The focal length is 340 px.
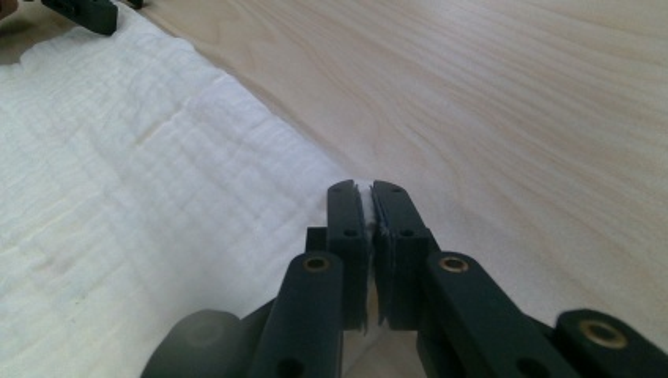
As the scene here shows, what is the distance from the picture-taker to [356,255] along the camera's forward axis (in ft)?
0.244

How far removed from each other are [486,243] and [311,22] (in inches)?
6.04

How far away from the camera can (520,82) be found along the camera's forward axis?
145 millimetres

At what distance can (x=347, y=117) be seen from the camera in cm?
15.5

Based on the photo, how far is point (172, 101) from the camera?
172 mm

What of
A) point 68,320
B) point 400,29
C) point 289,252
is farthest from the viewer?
point 400,29

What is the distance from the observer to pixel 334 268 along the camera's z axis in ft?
0.221

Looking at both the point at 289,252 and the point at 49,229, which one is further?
the point at 49,229

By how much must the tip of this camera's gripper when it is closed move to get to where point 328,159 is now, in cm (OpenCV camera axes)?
(-1.1, -1.8, 2.3)

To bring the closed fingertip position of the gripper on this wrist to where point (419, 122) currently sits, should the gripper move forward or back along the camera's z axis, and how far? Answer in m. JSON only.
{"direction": "forward", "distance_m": 0.033}

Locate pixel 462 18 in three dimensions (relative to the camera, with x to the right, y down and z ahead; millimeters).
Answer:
(65, -86, 172)

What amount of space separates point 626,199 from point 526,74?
64mm

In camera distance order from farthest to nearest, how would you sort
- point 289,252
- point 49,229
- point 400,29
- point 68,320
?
point 400,29
point 49,229
point 68,320
point 289,252

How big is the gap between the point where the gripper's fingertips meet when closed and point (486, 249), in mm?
44

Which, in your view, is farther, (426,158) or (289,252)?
(426,158)

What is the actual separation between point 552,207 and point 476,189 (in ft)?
0.081

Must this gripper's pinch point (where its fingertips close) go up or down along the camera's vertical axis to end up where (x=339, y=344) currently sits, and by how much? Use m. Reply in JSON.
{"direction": "down", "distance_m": 0.018}

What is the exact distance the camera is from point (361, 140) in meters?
0.147

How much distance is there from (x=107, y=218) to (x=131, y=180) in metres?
0.019

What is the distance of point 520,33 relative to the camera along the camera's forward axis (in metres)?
0.159

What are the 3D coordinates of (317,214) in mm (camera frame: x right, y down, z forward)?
(-5, 9, 111)

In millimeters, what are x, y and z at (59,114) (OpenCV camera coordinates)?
(-155, -42, 192)

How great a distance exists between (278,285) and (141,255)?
0.226ft

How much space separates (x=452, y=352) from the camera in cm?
6.2

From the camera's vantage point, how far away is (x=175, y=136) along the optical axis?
16.0cm
